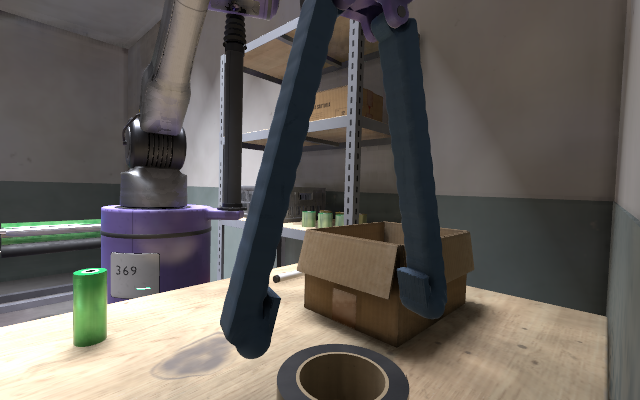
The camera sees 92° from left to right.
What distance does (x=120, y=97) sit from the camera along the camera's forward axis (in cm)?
410.2

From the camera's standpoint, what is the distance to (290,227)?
129.1 centimetres

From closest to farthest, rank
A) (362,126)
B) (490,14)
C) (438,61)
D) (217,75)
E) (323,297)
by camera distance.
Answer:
1. (323,297)
2. (362,126)
3. (490,14)
4. (438,61)
5. (217,75)

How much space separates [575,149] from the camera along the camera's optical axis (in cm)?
100.7

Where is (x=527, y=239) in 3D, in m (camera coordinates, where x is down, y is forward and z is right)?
(0.140, 1.096, 0.735)

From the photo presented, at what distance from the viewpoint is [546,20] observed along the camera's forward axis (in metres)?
1.056

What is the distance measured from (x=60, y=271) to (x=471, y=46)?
4721 millimetres

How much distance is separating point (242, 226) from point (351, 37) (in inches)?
37.72

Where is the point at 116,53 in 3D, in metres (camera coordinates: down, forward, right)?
(-1.914, 4.046, -2.659)

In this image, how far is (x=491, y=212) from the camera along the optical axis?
117.4cm

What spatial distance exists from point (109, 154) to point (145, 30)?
1.613m

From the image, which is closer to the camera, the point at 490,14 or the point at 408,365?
the point at 408,365

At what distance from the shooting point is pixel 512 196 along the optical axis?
1129mm

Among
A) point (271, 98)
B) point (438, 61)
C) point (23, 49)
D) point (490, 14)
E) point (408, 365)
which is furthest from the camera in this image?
point (23, 49)

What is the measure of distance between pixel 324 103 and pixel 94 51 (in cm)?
410.8

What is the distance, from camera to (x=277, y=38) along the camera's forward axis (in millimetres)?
1359

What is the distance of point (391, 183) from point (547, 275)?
68.7cm

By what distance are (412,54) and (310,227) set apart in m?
1.074

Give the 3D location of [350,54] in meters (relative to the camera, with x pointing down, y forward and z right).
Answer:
(-0.496, 1.057, 0.104)

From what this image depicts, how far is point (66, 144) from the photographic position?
146.35 inches

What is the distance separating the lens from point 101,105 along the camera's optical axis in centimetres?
395.3

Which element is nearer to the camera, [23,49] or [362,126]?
[362,126]
